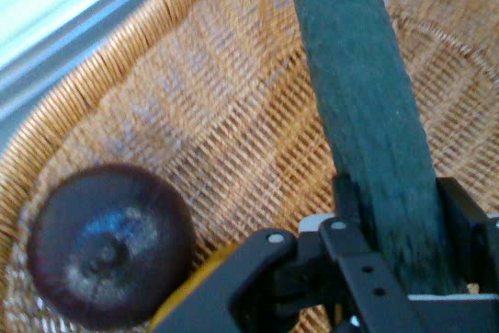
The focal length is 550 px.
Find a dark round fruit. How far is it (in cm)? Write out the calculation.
Position in the image: (107, 242)
Edge pixels: (52, 191), (166, 297)
Apparent size = sqrt((166 - 52)^2 + (297 - 191)^2) = 156 px
Physical size ≈ 7.6 cm
Depth = focal length * physical size / apparent size = 550 * 7.6 / 156 = 26.8 cm
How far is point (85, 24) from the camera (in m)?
0.418
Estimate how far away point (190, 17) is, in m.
0.331
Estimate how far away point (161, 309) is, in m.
0.273
